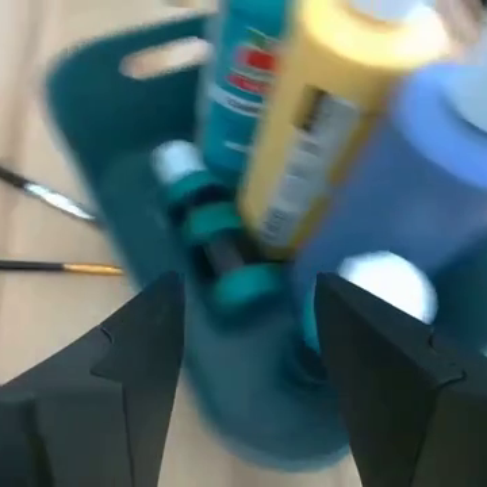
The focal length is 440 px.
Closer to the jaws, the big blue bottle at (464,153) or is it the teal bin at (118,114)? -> the big blue bottle
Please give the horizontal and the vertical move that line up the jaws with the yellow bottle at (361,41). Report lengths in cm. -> Translate 3.5 cm to the right and 6.8 cm up.
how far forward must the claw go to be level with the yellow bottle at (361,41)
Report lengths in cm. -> Roughly 5.2 cm ahead of the tips.
